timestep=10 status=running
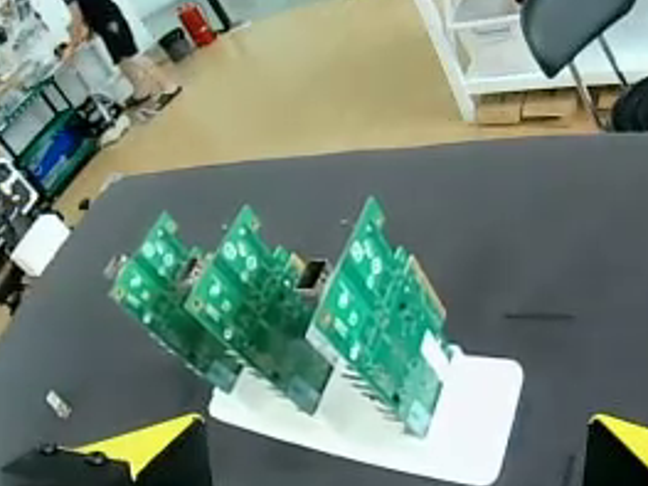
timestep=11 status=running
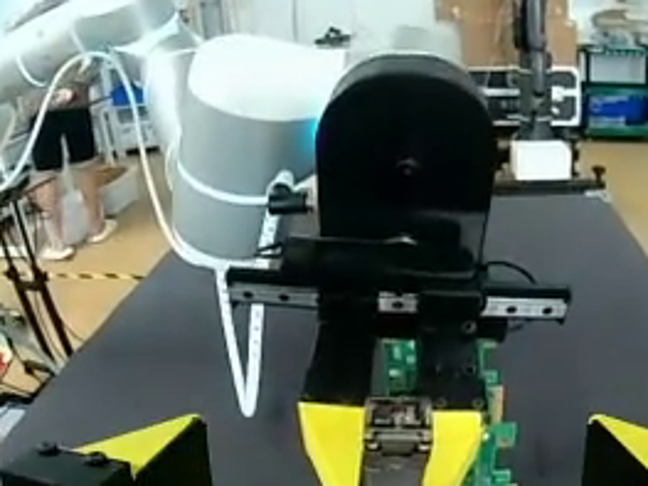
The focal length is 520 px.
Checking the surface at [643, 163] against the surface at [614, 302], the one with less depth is the surface at [614, 302].
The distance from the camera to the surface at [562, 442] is 0.35 meters.
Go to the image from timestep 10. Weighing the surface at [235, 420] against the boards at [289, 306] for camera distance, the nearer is the boards at [289, 306].
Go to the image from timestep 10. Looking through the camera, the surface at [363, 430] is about 0.30 meters away.
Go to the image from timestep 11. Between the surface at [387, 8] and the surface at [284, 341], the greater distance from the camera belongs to the surface at [387, 8].
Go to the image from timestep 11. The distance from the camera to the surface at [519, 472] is 0.34 meters.
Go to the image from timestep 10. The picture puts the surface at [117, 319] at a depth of 0.56 meters.
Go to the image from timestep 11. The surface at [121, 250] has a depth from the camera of 2.86 meters.
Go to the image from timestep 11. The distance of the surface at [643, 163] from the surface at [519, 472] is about 3.29 meters.
